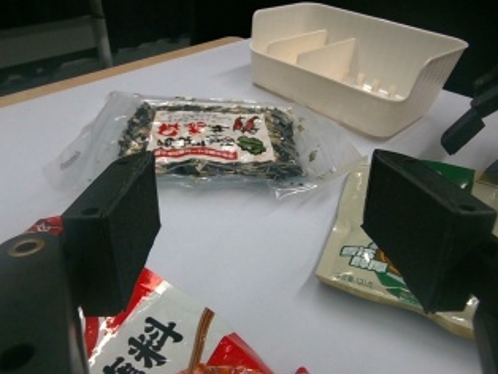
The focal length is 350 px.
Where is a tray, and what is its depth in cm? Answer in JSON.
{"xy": [357, 64], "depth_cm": 48.7}
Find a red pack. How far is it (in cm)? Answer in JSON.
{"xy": [167, 339], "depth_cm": 19.1}
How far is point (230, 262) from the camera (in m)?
0.245
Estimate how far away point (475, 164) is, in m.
0.365
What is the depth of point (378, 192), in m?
0.102
